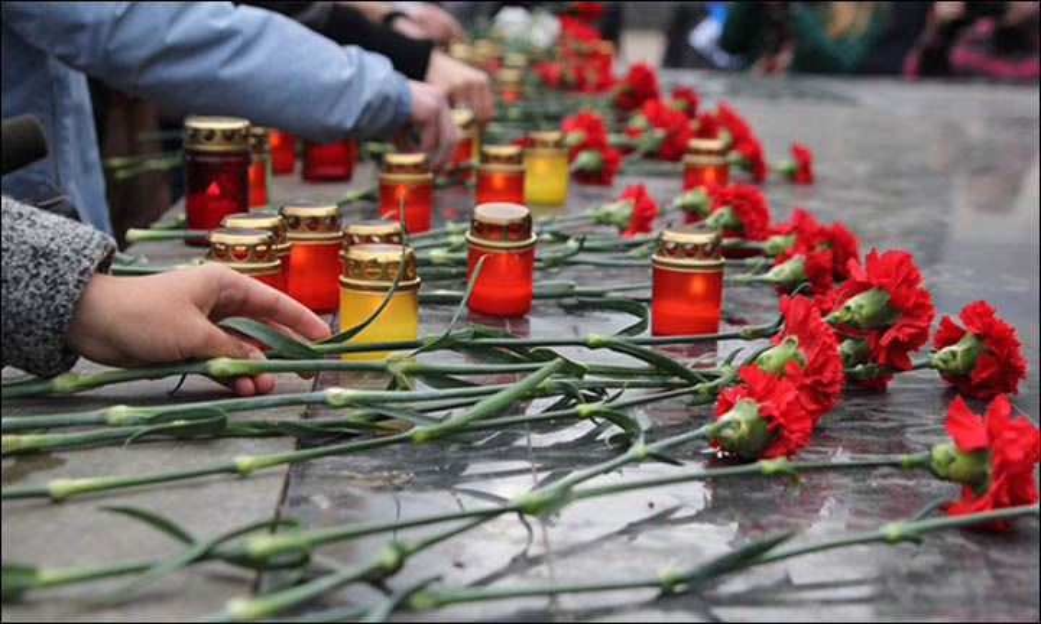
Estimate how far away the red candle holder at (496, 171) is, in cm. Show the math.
Opposite edges: (499, 144), (499, 202)
Real size ≈ 6.5 cm
Size in the image = 202 - 144 = 58 px
Focal length ≈ 2520 px
Distance = focal length × real size / size in the image = 2520 × 6.5 / 58 = 282.4 cm
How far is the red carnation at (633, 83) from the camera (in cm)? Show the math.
Opposite edges: (636, 62), (636, 109)
Real size ≈ 7.7 cm
Size in the image = 109 - 62 = 47 px
Distance = focal length × real size / size in the image = 2520 × 7.7 / 47 = 412.9 cm
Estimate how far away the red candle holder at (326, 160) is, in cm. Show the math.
Opposite edges: (301, 160), (356, 160)
Real size ≈ 6.8 cm
Size in the image = 356 - 301 = 55 px
Distance = focal length × real size / size in the image = 2520 × 6.8 / 55 = 311.6 cm
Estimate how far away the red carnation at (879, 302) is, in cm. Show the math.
Opposite edges: (889, 249), (889, 368)
Real size ≈ 10.1 cm
Size in the image = 368 - 249 = 119 px
Distance = focal length × real size / size in the image = 2520 × 10.1 / 119 = 213.9 cm
